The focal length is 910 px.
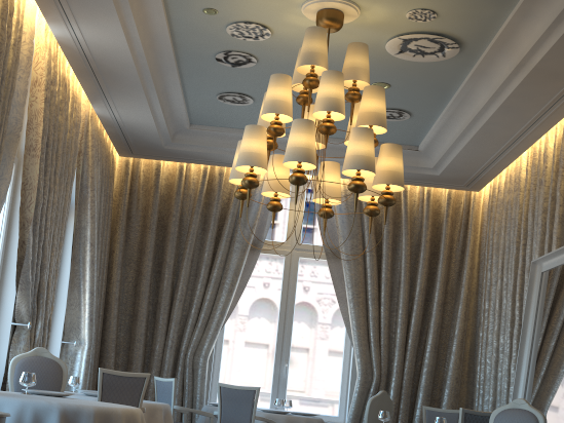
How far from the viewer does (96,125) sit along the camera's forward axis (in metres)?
10.9

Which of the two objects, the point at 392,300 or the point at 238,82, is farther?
the point at 392,300

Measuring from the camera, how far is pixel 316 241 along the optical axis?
63.6 ft

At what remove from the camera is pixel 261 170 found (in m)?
7.35

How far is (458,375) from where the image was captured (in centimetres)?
1205

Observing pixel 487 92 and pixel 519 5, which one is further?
pixel 487 92

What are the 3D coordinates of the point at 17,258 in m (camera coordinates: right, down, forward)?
(-2.50, 0.44, 8.49)

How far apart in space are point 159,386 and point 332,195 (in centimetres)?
385

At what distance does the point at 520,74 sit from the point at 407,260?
4414 millimetres

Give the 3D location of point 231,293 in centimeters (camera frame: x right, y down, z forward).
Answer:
(-67, 109, 1210)

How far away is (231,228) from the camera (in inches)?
487

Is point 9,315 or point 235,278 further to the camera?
point 235,278

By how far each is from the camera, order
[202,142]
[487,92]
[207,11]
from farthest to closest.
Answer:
[202,142], [487,92], [207,11]

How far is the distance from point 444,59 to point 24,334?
476 centimetres

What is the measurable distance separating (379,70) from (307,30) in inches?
72.0

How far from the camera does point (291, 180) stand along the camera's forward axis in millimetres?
6918

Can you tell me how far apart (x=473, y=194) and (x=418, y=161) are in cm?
124

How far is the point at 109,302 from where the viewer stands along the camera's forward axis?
1206 centimetres

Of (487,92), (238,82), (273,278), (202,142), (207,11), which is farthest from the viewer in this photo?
(273,278)

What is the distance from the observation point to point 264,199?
12.7 m

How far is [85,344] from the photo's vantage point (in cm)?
1080

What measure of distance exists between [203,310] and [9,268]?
12.6ft

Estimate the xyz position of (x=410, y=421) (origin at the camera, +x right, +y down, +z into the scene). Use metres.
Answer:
(1.70, 2.79, 12.15)
